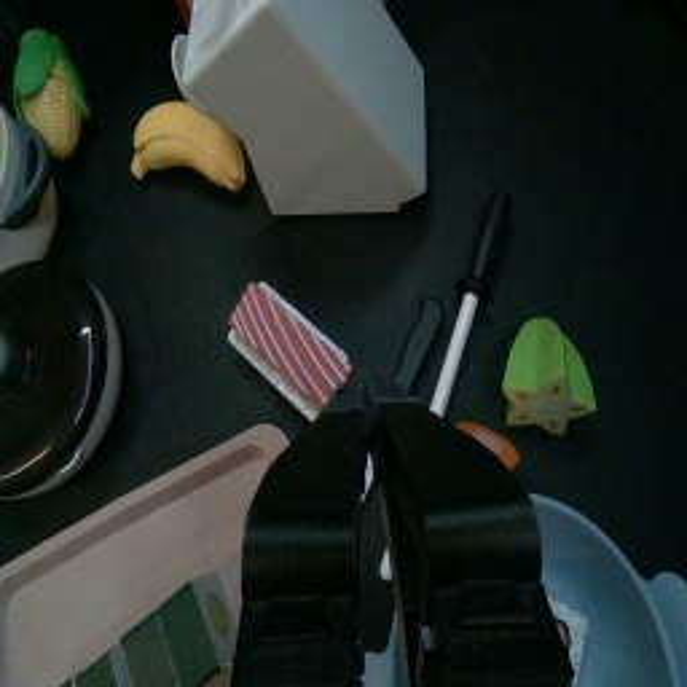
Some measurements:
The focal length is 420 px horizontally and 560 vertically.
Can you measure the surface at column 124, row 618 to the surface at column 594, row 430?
The straight-line distance between the surface at column 124, row 618 and the surface at column 594, row 430 is 27.6 centimetres.

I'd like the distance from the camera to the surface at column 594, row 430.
Along the camera's viewing axis, the surface at column 594, row 430 is 23.0 centimetres out.

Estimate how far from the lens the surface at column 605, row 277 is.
The distance from the camera to the surface at column 605, row 277 is 24.9 centimetres.

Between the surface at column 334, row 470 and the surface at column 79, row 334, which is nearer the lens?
Weighing the surface at column 79, row 334 against the surface at column 334, row 470 for camera distance, the nearer is the surface at column 334, row 470.

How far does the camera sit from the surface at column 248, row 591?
Along the camera's viewing axis, the surface at column 248, row 591 is 7.2 centimetres out.

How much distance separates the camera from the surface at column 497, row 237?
In this image, the depth of the surface at column 497, row 237 is roughly 25.0 centimetres.

